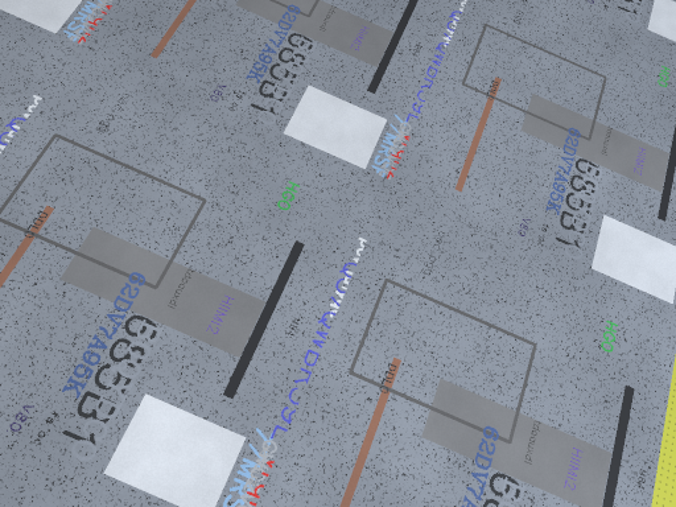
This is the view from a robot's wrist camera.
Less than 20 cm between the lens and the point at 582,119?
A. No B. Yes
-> A
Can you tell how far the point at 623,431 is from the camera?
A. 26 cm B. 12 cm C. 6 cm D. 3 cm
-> A
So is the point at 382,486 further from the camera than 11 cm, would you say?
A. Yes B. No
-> A
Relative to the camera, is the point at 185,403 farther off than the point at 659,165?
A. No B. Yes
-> A
